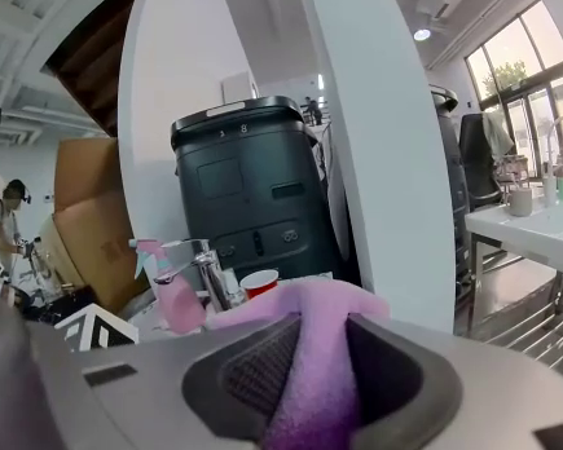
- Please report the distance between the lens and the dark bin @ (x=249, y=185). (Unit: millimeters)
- Maybe 654mm.
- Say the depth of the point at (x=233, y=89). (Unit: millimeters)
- Roughly 1534mm from the viewpoint.
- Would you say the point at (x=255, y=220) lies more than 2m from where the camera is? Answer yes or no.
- no
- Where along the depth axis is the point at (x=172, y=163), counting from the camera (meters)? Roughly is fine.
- Maybe 0.90m.
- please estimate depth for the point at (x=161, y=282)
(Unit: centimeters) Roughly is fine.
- 27cm.
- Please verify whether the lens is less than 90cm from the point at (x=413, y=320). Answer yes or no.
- yes
